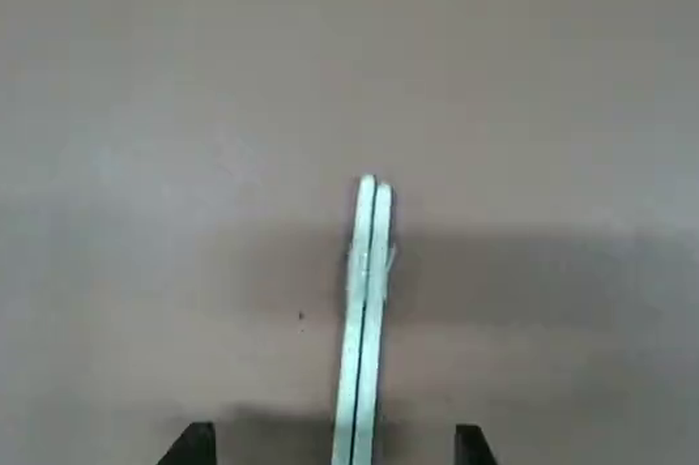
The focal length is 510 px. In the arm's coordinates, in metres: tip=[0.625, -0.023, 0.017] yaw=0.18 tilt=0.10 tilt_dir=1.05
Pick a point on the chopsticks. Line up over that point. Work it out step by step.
Chopsticks: pixel (363, 348)
Going straight down, the gripper lands at: (337, 424)
Gap right in the image: about 0.009 m
Gap up in the image: about 0.026 m
Image right, in the arm's axes = (cos(yaw), sin(yaw)) = (cos(0.18), sin(0.18)) = (0.984, 0.179)
Image up, in the arm's axes = (-sin(yaw), cos(yaw)) = (-0.179, 0.984)
Move = gap right * image right + gap up * image up = 0.009 * (0.984, 0.179) + 0.026 * (-0.179, 0.984) = (0.004, 0.027) m
Target = tip + move = (0.625, -0.023) + (0.004, 0.027) = (0.629, 0.004) m
Length of the move = sqrt(0.004^2 + 0.027^2) = 0.027 m
Lined up before the move (within 0.02 m)? 0.027 >= 0.02, so no
